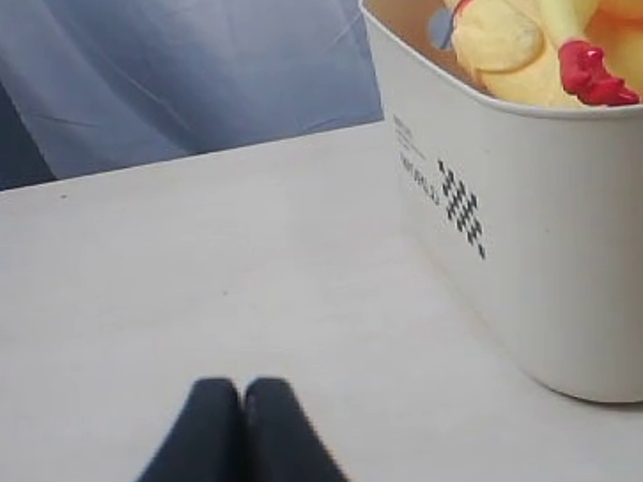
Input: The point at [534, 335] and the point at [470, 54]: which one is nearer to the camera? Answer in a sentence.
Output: The point at [534, 335] is the nearer one.
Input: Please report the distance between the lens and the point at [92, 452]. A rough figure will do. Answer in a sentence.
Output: The depth is 41 cm.
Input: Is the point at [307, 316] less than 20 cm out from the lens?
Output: no
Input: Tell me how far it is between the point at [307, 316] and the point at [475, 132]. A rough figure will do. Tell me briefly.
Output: Roughly 17 cm.
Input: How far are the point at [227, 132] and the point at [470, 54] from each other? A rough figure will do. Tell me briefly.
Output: Best guess: 49 cm.
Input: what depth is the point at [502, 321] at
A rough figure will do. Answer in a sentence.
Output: It's about 41 cm away.
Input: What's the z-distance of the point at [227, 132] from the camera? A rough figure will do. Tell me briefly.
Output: Approximately 91 cm.
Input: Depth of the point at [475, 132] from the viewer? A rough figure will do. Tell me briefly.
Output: Somewhere near 36 cm.
